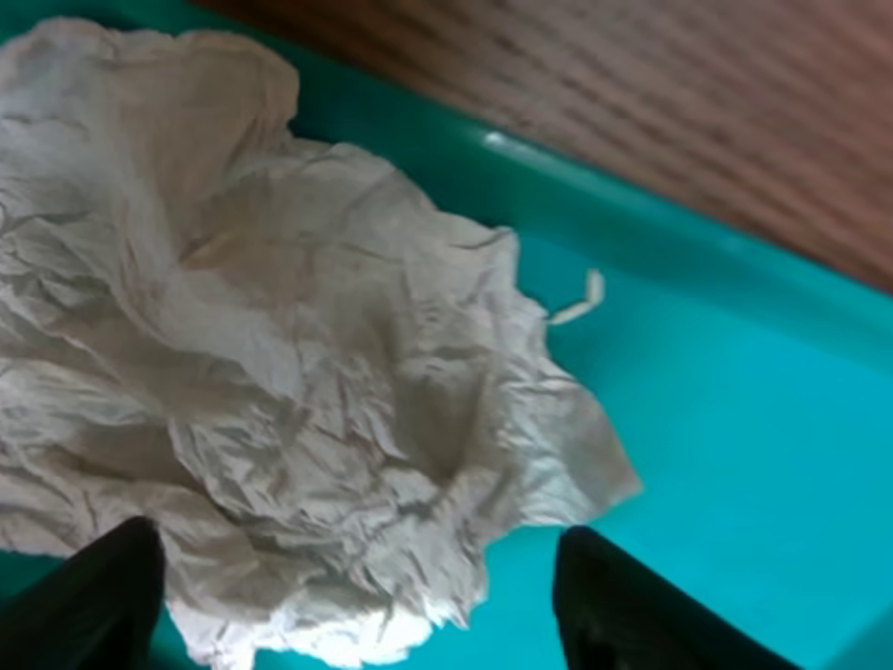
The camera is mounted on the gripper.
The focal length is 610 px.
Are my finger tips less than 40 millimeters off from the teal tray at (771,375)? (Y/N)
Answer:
N
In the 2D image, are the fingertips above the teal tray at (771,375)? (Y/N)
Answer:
N
